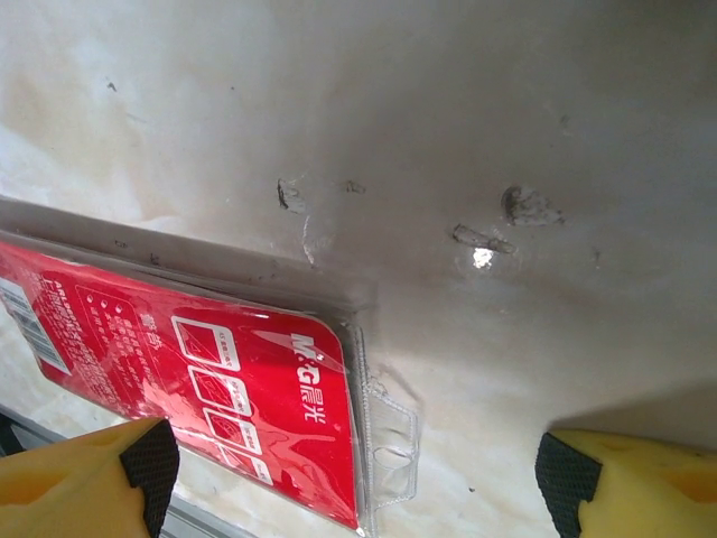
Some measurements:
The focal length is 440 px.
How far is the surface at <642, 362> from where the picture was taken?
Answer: 7.2 cm
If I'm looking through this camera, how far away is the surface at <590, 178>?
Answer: 6.4 cm
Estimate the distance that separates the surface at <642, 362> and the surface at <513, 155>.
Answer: 4.0 cm
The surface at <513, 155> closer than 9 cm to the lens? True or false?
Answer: true
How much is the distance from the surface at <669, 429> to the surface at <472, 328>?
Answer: 3.7 cm
